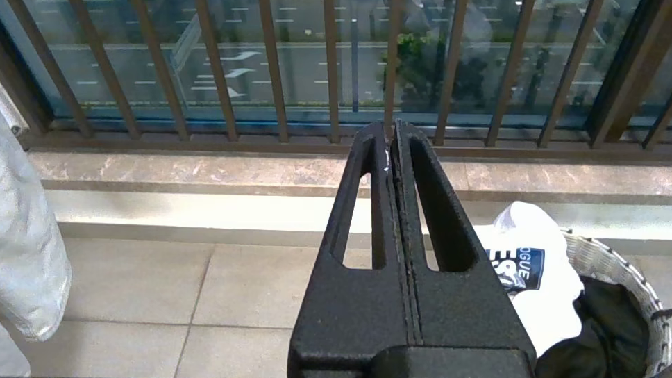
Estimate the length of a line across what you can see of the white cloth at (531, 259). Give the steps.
Physical span ≈ 25.4 cm
Edge pixels: (506, 208), (571, 337)
Apparent span = √((571 − 506)² + (337 − 208)²) = 144 px
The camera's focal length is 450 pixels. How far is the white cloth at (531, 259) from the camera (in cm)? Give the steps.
Depth = focal length × physical span / apparent span = 450 × 25.4 / 144 = 79.4 cm
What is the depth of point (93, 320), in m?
1.149
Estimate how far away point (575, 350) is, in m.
0.784
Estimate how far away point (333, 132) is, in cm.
110.9
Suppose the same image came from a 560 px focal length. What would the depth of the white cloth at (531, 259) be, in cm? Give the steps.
Depth = focal length × physical span / apparent span = 560 × 25.4 / 144 = 98.8 cm
